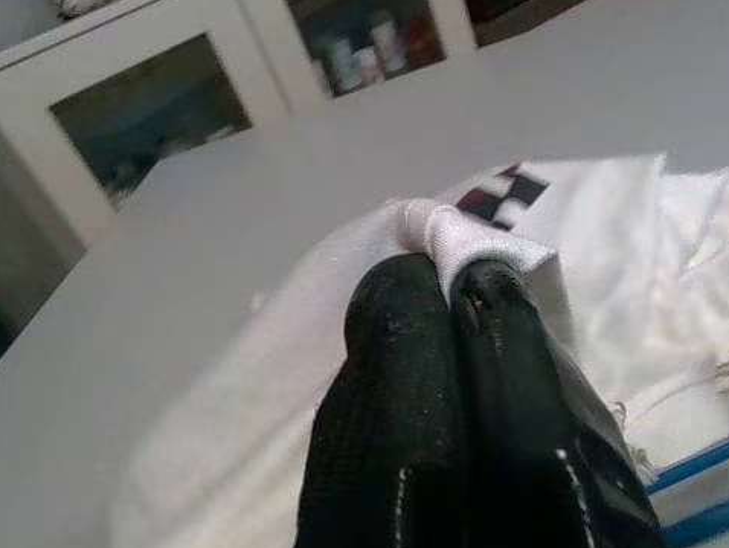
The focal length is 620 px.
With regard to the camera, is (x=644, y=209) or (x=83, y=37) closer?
(x=644, y=209)

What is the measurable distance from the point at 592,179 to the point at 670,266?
56 millimetres

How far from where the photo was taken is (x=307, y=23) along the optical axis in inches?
37.75

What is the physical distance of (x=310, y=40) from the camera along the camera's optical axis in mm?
971

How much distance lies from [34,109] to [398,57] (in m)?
0.564

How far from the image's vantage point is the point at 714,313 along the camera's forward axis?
0.762 ft

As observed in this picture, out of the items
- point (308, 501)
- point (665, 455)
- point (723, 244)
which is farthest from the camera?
point (723, 244)

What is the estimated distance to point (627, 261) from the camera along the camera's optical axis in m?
0.237

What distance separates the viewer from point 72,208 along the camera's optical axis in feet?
2.930

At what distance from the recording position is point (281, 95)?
0.958 metres

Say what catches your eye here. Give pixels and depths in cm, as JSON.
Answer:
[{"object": "white shirt", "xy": [615, 240], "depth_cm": 24.5}]

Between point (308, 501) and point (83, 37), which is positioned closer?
point (308, 501)

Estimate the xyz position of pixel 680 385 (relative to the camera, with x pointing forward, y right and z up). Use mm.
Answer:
(202, 104, -37)

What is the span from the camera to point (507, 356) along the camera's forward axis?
68 mm

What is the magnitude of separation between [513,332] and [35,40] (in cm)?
92.5

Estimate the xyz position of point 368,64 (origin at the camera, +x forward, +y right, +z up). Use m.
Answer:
(1.028, 0.005, 0.351)

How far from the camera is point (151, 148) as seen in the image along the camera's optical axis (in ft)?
3.049

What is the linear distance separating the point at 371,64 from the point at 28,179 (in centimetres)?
55.2
